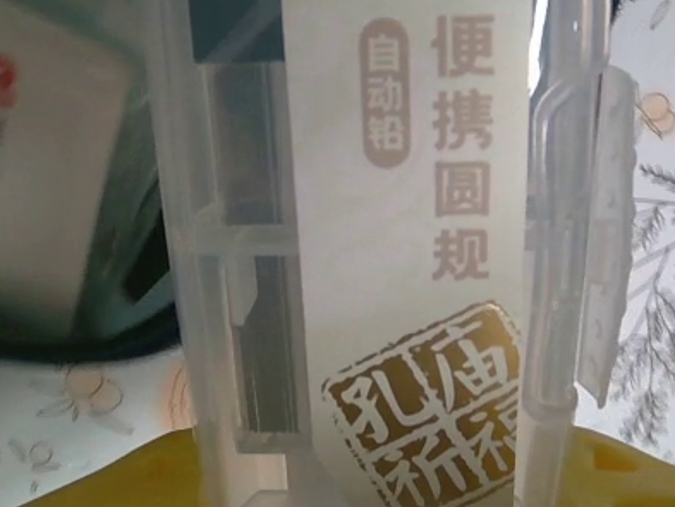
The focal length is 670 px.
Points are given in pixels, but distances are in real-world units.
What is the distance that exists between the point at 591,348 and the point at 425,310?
0.15 meters

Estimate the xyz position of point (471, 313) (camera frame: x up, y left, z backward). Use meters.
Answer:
(-0.007, -0.016, -0.078)

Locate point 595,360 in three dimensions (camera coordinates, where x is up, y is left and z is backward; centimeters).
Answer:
(-3.3, -8.1, -20.8)

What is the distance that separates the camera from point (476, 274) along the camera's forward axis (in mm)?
76

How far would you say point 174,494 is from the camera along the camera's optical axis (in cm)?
7.8

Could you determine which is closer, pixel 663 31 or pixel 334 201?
pixel 334 201

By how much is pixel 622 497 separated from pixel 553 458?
0.47 inches

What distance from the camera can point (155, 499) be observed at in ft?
0.25

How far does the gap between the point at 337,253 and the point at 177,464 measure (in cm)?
3.3

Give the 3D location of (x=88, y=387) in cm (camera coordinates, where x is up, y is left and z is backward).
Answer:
(-3.9, 7.3, -20.1)

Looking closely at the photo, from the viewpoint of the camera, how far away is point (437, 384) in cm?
8.1

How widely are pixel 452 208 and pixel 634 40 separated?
0.17m

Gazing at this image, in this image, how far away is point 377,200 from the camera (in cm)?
7.7

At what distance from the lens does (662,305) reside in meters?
0.21

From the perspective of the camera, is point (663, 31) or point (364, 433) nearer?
point (364, 433)

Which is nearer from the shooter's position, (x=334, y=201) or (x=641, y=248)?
(x=334, y=201)

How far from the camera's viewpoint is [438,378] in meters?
0.08

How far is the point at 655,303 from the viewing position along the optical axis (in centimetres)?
20.9

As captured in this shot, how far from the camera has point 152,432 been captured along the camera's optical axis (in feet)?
0.66

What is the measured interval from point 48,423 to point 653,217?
0.20 m
